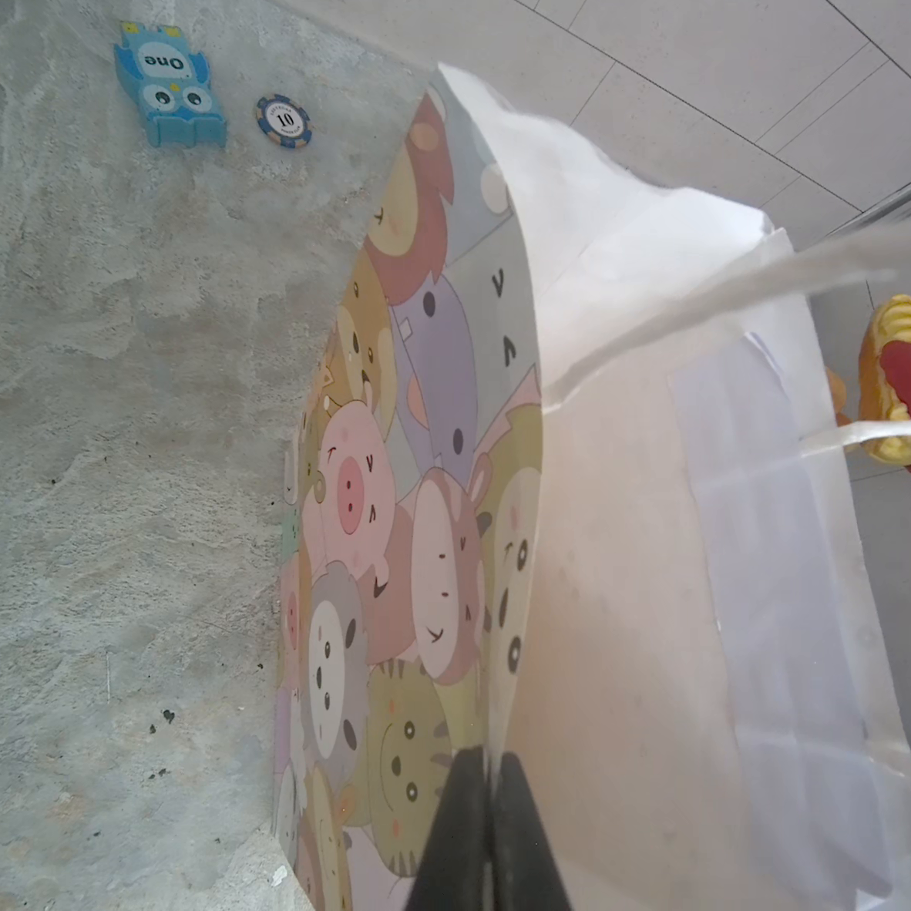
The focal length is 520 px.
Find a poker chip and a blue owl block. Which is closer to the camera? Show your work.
Poker chip: pixel (283, 115), depth ≈ 38.5 cm
Blue owl block: pixel (159, 71), depth ≈ 33.3 cm
Compare the depths: 33.3 < 38.5
Answer: blue owl block
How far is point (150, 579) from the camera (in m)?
0.282
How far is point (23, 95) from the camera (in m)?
0.306
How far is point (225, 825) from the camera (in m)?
0.273
